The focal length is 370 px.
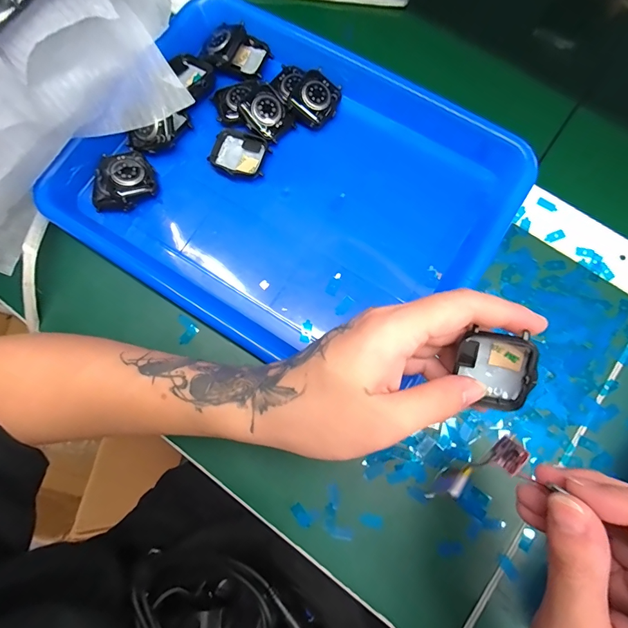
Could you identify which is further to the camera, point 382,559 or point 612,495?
point 382,559

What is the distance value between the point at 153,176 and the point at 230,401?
0.721 feet

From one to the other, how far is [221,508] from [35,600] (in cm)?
17.2

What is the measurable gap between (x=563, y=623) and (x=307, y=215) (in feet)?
0.916

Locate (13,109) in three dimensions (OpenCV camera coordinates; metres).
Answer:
(-0.197, -0.135, 0.241)

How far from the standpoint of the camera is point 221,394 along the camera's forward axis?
0.630ft

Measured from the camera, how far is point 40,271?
28.8 centimetres

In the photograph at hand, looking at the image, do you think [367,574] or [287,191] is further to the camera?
[287,191]

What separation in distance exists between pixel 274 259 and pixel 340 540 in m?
0.215

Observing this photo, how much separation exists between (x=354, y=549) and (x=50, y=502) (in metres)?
0.828

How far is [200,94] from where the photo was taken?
31.6cm

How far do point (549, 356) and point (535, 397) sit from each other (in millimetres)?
34

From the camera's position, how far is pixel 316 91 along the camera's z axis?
30.8cm

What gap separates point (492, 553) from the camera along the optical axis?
0.257 meters

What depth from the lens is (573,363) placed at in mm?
281

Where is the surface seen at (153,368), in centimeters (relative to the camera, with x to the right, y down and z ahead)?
(-9.1, 3.1, 20.9)

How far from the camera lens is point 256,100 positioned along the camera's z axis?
30.4 centimetres

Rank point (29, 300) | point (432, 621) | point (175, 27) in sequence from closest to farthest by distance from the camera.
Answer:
1. point (432, 621)
2. point (29, 300)
3. point (175, 27)

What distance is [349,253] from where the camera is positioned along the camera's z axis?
299 millimetres

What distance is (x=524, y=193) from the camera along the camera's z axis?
0.281 meters

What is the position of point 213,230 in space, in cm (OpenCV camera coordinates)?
(-8.5, -7.0, 30.9)

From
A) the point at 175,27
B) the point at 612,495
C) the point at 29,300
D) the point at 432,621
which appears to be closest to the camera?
the point at 612,495

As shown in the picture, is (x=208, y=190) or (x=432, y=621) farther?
(x=208, y=190)
